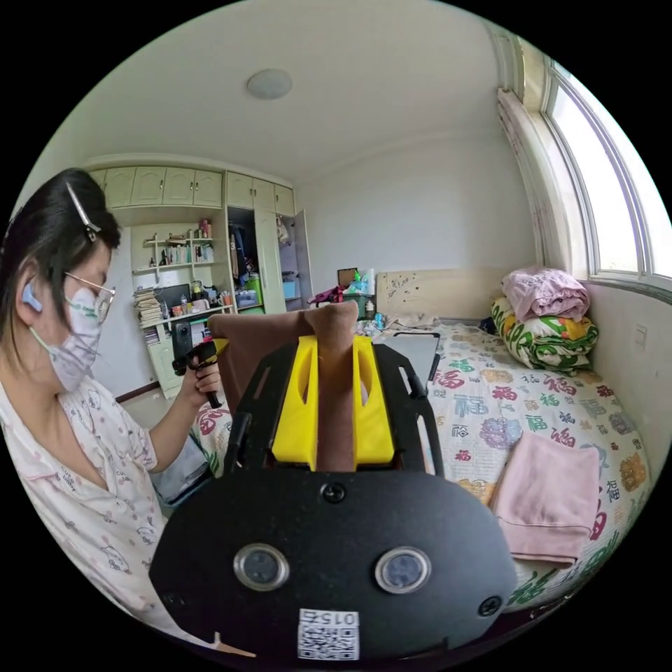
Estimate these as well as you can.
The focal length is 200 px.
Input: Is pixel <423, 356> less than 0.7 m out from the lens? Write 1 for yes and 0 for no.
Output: 0
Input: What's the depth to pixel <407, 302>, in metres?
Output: 2.42 m.
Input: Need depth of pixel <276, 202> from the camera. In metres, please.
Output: 2.81 m.
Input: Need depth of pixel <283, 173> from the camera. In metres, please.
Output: 2.56 m.
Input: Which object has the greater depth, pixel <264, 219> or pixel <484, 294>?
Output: Pixel <264, 219>.
